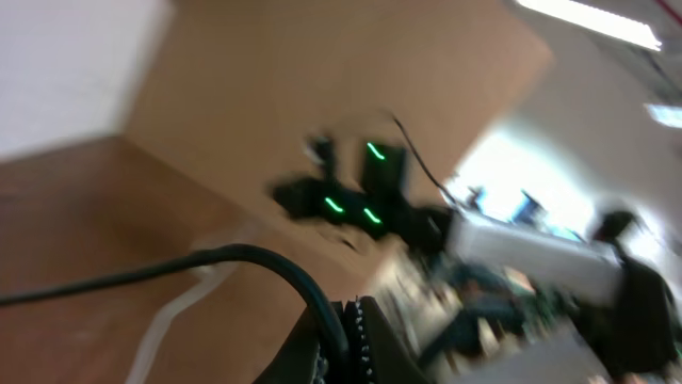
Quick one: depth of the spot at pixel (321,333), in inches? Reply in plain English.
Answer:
The spot at pixel (321,333) has a depth from the camera of 2.9 inches.
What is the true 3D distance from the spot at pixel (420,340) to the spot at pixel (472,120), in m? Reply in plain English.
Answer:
Measured point to point, the spot at pixel (420,340) and the spot at pixel (472,120) are 2.288 metres apart.
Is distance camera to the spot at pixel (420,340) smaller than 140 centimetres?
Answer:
No.
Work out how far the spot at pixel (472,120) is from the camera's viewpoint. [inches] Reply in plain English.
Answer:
From the lens, the spot at pixel (472,120) is about 34.3 inches away.
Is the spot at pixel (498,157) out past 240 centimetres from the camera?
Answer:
Yes.
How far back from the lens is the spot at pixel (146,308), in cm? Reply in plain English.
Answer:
The camera sees the spot at pixel (146,308) at a depth of 51.7 centimetres.
